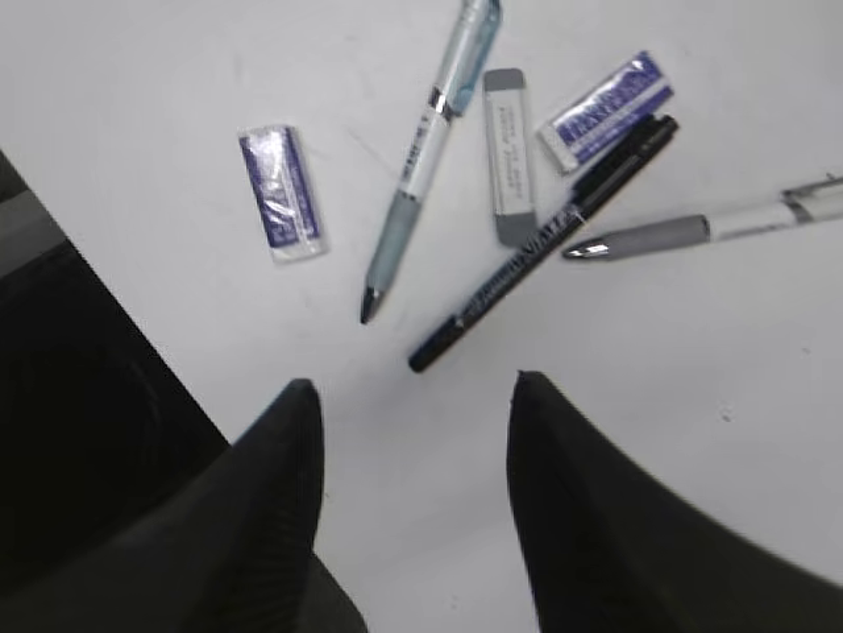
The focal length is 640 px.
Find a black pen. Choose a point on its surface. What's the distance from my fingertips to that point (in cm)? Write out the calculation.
Where the fingertips would meet: at (418, 428), depth ≈ 12.1 cm
Black pen: at (547, 243), depth ≈ 24.7 cm
Ahead = object depth - fingertip depth = 24.7 - 12.1 = 12.6 cm
Right of the fingertips ≈ 4.8 cm
Down from the fingertips ≈ -4.4 cm
Straight-line distance = sqrt(ahead^2 + right^2 + down^2) = sqrt(12.6^2 + 4.8^2 + (-4.4)^2) = 14.2 cm
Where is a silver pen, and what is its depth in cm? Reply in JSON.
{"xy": [711, 228], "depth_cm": 24.9}
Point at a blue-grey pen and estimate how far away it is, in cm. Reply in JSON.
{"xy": [428, 147], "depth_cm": 24.5}
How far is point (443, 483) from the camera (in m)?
0.274
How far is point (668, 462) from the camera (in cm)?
27.1
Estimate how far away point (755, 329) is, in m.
0.259
